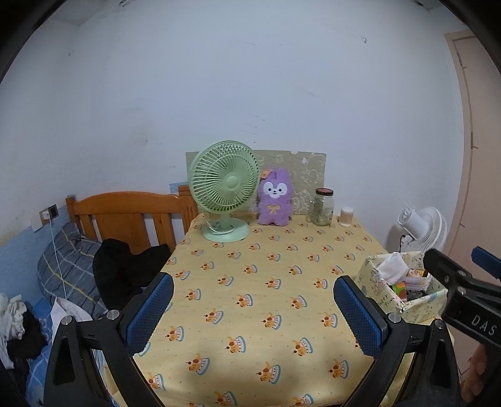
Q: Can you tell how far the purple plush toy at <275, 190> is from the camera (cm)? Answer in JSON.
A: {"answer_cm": 73.3}
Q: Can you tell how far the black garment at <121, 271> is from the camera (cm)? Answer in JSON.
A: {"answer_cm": 69.7}
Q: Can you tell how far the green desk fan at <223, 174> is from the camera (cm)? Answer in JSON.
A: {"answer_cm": 51.3}
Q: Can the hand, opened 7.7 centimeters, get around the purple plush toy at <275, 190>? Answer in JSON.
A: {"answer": false}
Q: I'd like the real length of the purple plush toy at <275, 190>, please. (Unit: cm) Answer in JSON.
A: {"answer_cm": 22.1}
